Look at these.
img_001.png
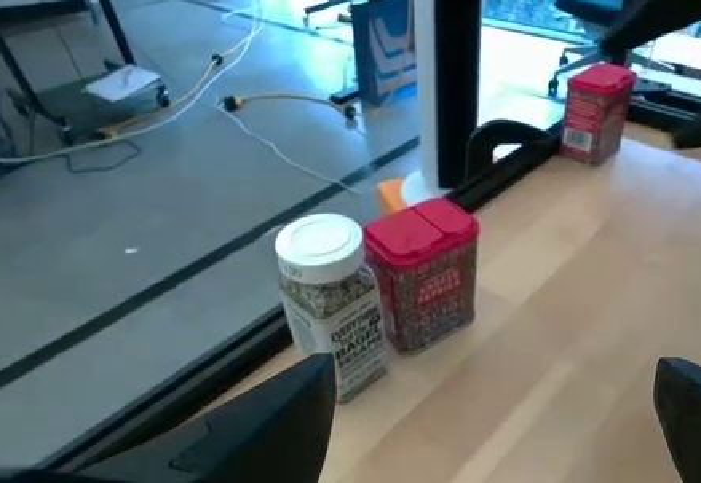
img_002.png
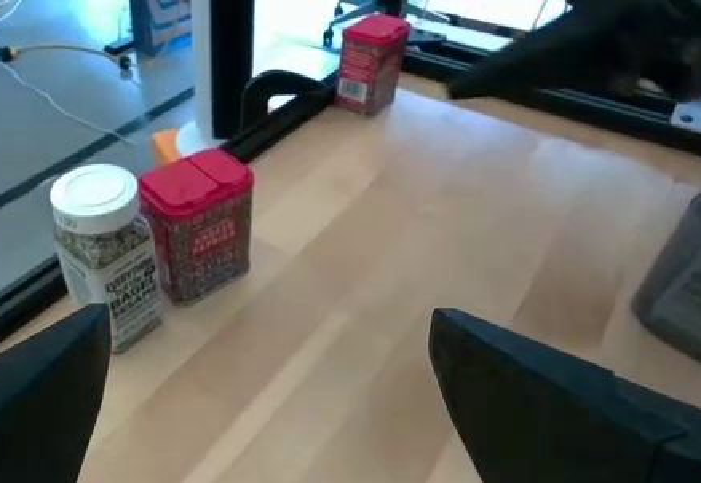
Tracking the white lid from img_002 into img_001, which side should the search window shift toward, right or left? Right
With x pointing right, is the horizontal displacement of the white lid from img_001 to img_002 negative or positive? Negative
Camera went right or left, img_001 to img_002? Right
